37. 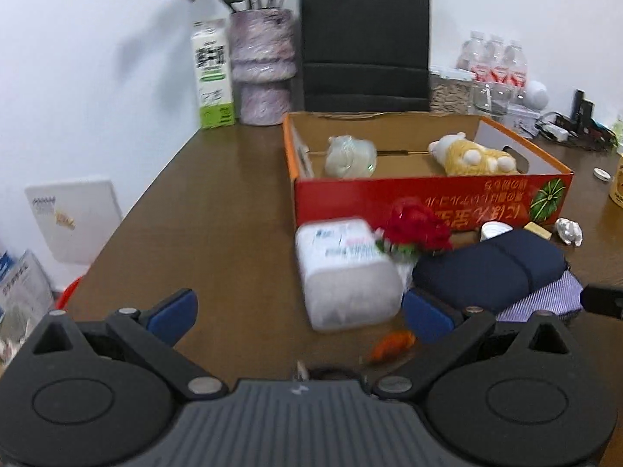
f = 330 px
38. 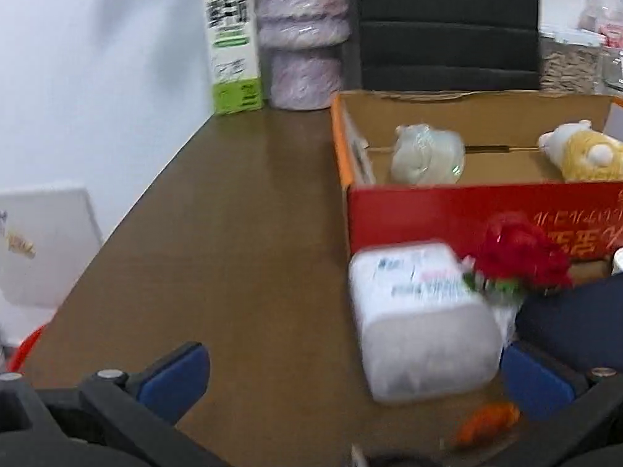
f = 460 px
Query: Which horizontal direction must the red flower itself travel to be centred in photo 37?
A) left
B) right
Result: A
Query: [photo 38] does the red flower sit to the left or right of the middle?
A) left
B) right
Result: B
